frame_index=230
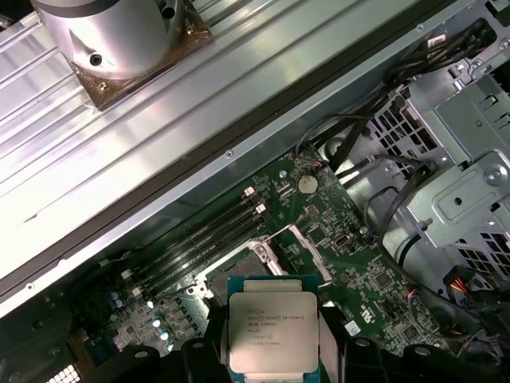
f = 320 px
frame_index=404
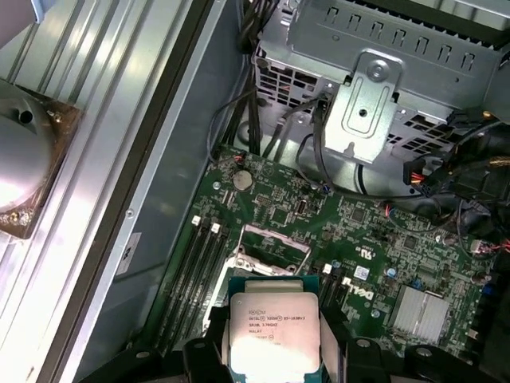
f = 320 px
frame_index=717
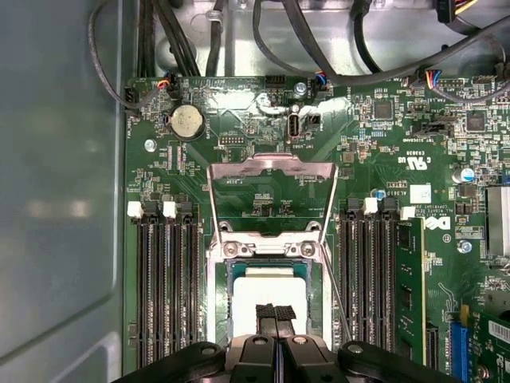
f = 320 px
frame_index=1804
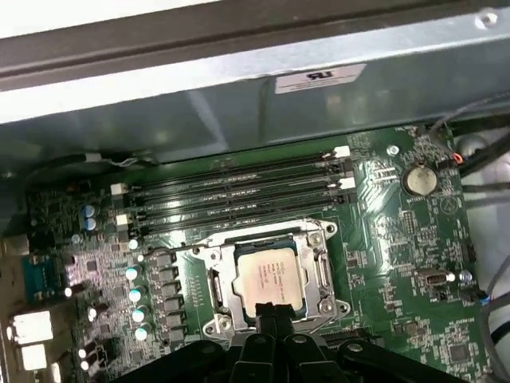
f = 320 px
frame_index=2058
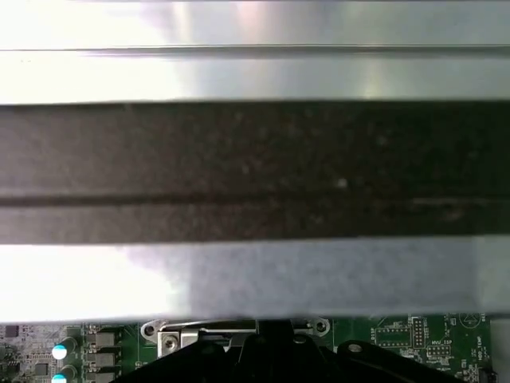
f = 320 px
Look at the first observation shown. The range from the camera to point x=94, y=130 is 36.3 cm.
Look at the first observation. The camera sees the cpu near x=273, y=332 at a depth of 14.5 cm.
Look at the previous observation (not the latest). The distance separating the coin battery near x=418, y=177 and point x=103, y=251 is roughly 22.4 cm.
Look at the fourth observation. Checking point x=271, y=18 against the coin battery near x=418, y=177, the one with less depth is point x=271, y=18.
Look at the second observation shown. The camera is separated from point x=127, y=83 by 35.8 cm.
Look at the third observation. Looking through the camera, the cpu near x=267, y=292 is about 18.5 cm away.
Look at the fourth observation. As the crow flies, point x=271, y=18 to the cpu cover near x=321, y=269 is 17.3 cm.
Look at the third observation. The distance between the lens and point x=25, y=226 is 11.7 cm.
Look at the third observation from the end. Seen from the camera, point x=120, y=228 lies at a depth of 19.2 cm.
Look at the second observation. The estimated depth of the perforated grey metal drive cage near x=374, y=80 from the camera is 24.8 cm.
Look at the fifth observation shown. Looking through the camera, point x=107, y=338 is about 16.4 cm away.
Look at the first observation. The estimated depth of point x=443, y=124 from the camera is 25.1 cm.
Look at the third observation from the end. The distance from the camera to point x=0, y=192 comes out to 10.6 cm.
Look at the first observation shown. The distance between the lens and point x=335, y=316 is 13.6 cm.
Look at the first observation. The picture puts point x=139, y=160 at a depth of 35.8 cm.
